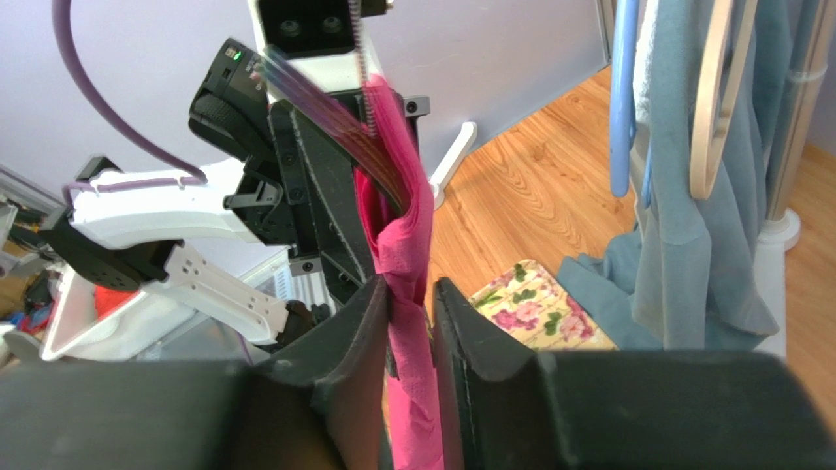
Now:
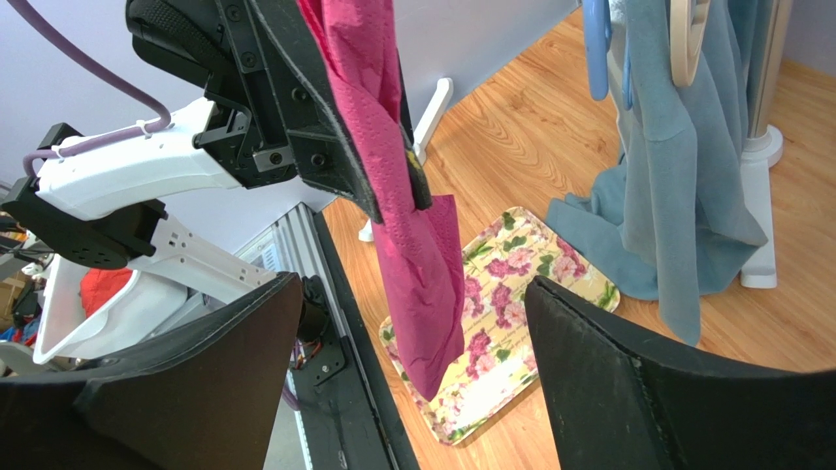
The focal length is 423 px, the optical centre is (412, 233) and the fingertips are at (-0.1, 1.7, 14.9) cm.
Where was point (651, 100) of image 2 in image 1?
[669, 208]
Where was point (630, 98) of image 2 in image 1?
[649, 197]
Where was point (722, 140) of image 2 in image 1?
[737, 239]
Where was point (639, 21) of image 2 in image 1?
[661, 138]
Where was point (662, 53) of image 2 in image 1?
[682, 169]
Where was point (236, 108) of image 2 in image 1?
[267, 181]
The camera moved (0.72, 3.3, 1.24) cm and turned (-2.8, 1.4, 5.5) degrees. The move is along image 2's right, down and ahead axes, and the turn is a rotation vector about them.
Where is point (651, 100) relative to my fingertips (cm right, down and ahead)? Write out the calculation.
Match in image 1: (669, 208)
Lens distortion: small
Corrected for the turn = (669, 208) rotated by (2.8, -1.4, -5.5) degrees = (652, 164)
Shift in y = 164 - 100 = 64 px
Pixels from centre = 164 - 233 = -69 px
Depth = (focal length × move down - pixels from centre × move ahead) / shift = (423 × 3.3 - (-69) × 1.24) / 64 = (1395.9 - (-85.56)) / 64 = 1481.46 / 64 = 23.1 cm
Right of the camera ≈ 13.2 cm
Down from the camera ≈ -7.3 cm
Offset = (right, down, depth) - fingertips = (13.2, -7.3, 23.1) - (-0.1, 1.7, 14.9) = (13.3, -9.0, 8.2) cm
Between the fingers? no
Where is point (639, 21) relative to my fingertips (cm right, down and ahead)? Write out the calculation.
Match in image 1: (661, 138)
Lens distortion: small
Corrected for the turn = (661, 138) rotated by (2.8, -1.4, -5.5) degrees = (639, 94)
Shift in y = 94 - 21 = 73 px
Pixels from centre = 94 - 233 = -139 px
Depth = (focal length × move down - pixels from centre × move ahead) / shift = (423 × 3.3 - (-139) × 1.24) / 73 = (1395.9 - (-172.36)) / 73 = 1568.26 / 73 = 21.5 cm
Right of the camera ≈ 11.7 cm
Down from the camera ≈ -11.0 cm
Offset = (right, down, depth) - fingertips = (11.7, -11.0, 21.5) - (-0.1, 1.7, 14.9) = (11.8, -12.7, 6.6) cm
Between the fingers? no
